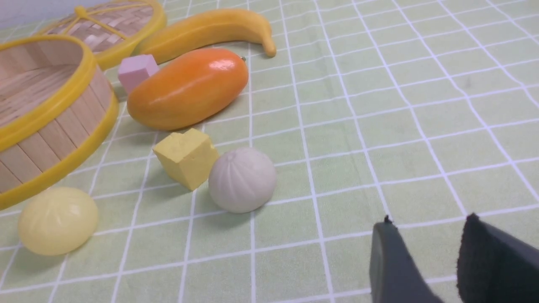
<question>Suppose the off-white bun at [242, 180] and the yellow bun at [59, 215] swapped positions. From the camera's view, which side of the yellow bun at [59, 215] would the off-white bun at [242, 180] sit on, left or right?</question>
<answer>left</answer>
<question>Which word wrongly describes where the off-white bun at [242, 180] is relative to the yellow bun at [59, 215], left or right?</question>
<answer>left</answer>
